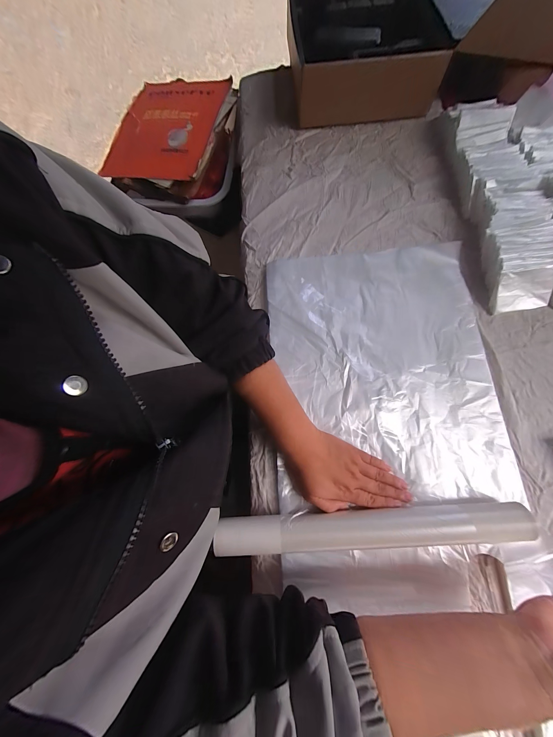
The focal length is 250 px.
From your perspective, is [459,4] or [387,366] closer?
[387,366]

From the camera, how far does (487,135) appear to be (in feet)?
1.44

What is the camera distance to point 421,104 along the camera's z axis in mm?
482

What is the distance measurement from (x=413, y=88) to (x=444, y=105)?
0.274ft

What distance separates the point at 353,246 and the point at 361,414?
0.29m

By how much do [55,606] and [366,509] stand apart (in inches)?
11.75

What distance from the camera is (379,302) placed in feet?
1.32

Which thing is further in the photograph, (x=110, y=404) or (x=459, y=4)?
(x=459, y=4)

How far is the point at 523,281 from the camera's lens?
37.0cm

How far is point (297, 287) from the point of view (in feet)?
1.33

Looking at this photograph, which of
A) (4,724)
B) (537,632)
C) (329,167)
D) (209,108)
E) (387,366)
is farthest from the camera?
(209,108)

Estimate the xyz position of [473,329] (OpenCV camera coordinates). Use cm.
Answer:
(29.7, -5.9, 37.7)

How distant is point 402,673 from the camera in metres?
0.19

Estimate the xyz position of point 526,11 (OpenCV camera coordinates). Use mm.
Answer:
(391, -559, 392)

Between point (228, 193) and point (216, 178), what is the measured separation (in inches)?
4.52

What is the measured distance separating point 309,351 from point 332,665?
31.3 centimetres

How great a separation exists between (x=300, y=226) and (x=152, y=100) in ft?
1.75

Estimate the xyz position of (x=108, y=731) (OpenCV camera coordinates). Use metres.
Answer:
(-0.088, 0.189, 0.130)

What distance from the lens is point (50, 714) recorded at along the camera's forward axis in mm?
123

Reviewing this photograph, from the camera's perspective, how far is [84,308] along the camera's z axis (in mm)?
148

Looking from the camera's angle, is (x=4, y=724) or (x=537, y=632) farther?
(x=537, y=632)

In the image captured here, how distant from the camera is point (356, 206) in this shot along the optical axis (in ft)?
1.50

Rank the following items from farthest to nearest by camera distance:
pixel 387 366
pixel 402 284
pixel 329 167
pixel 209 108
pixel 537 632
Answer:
pixel 209 108 > pixel 329 167 > pixel 402 284 > pixel 387 366 > pixel 537 632
